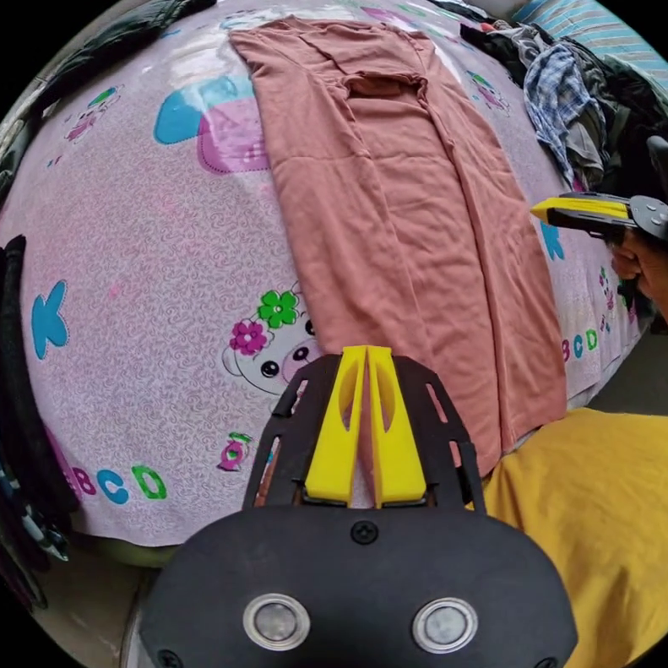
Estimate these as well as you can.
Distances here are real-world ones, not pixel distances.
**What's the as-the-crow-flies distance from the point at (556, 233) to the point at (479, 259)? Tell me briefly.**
I get 0.249 m.

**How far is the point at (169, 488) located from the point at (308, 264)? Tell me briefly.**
roughly 0.252 m

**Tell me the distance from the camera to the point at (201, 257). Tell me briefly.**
Estimated at 0.188 m.

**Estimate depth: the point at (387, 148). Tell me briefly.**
That's 0.206 m.

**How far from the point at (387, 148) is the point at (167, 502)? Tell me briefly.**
Around 0.432 m, point to point.

